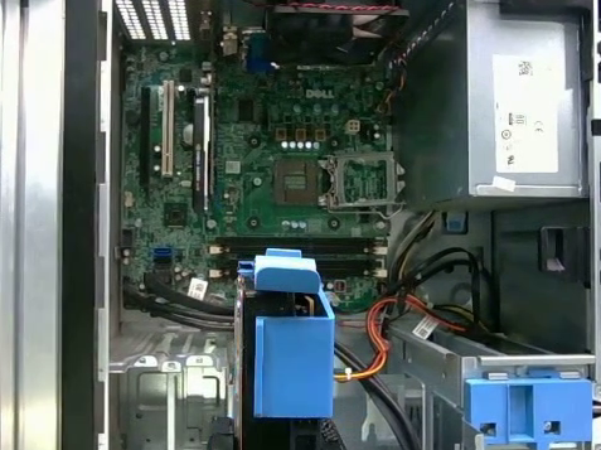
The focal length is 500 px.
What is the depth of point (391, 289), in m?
0.448
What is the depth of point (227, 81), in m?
0.460
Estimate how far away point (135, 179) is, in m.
0.451
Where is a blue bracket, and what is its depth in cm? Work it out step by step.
Position in the image: (537, 411)
Edge pixels: (529, 377), (529, 445)
Apparent size = 445 - 377 = 68 px
True size: about 4.3 cm
Depth = focal length * true size / apparent size = 500 * 4.3 / 68 = 31.6 cm
